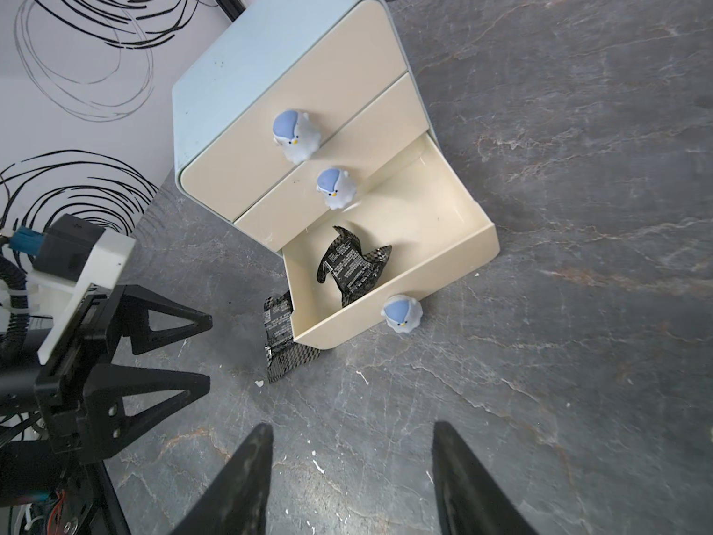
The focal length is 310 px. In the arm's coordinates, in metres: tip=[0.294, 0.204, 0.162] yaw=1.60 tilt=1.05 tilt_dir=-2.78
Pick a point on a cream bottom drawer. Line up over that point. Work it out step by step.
Cream bottom drawer: pixel (416, 212)
Spot straight below the gripper: (465, 435)
Offset right in the picture ~ -0.017 m
Offset up in the picture ~ 0.174 m
Picture right, in the arm's axes = (cos(yaw), sin(yaw)) = (cos(1.60), sin(1.60)) = (-0.029, 1.000)
Picture up, in the arm's axes = (-sin(yaw), cos(yaw)) = (-1.000, -0.029)
Move = offset right * picture right + offset up * picture up = -0.017 * (-0.029, 1.000) + 0.174 * (-1.000, -0.029) = (-0.174, -0.022) m
Target = tip + move = (0.294, 0.204) + (-0.174, -0.022) = (0.120, 0.182) m
Distance to move = sqrt((-0.174)**2 + (-0.022)**2) = 0.175 m
Lined up before the move (within 0.02 m)? 0.175 >= 0.02, so no
